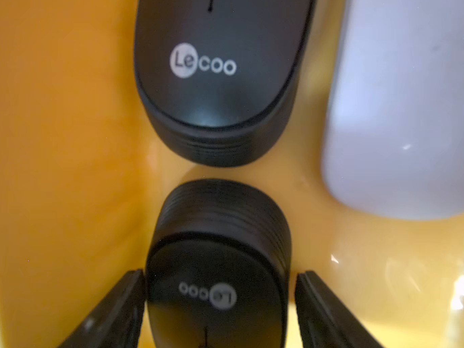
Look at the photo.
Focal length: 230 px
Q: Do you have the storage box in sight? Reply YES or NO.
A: YES
